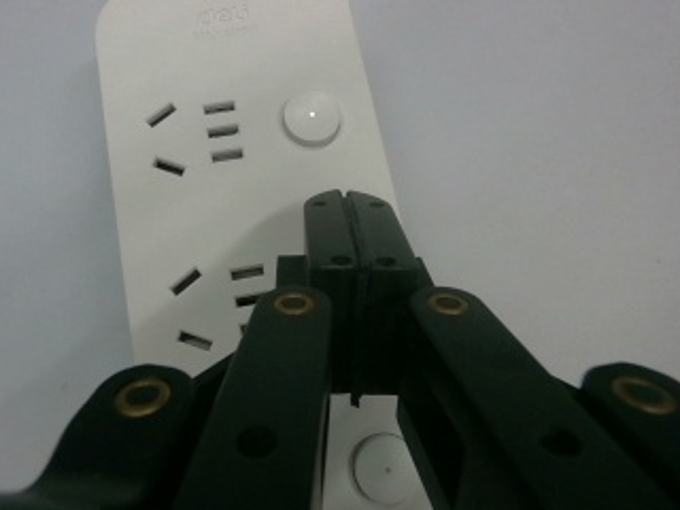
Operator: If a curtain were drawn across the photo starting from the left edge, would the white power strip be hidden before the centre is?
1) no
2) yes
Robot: 2)
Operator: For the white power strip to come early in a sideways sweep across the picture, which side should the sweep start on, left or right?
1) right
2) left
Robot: 2)
